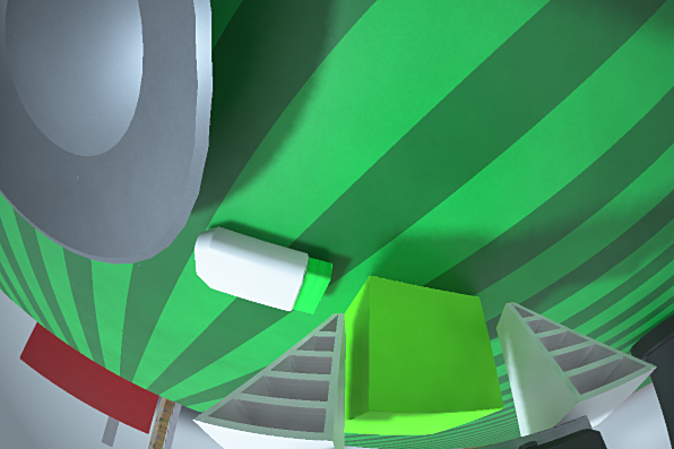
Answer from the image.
Tell me if the tool tip is pointed at the plug near (260, 270) with no more than 3 cm of miss.
1) Yes 2) No
2
how far sideways is the plate near (98, 65) from the tool tip
1) right: 10 cm 2) left: 10 cm
2
How far is the spot at (372, 180) displaced sideways from the gripper fingers?
1) left: 2 cm 2) right: 2 cm
1
Is the fingertip distance to the block near (416, 360) shorter than 4 cm?
1) No 2) Yes
2
What translation of the gripper, in its own frame, lands the fingertips on the spot at (585, 245)?
1) left: 7 cm, up: 2 cm, forward: 1 cm 2) right: 7 cm, down: 2 cm, forward: 1 cm 3) right: 7 cm, up: 2 cm, forward: 1 cm 4) left: 7 cm, down: 2 cm, forward: 1 cm
3
